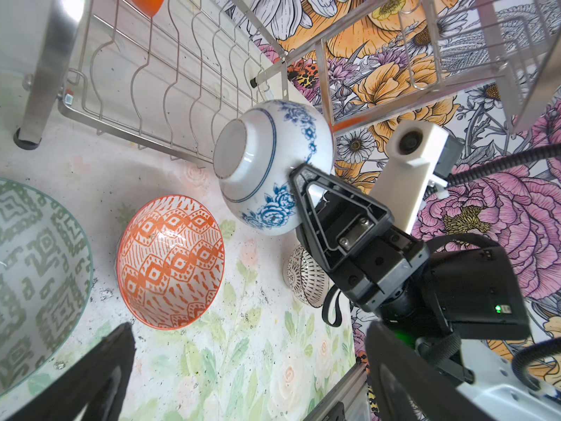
Query: Quick sanity check: the spot at (201, 368) more than 180mm out from the camera?
Result: Yes
Query: Assess if the spot at (148, 249) is at a larger distance from the camera than the spot at (43, 304).
Result: Yes
Query: The spot at (176, 235) from the spot at (173, 278), distance in mm?
Result: 45
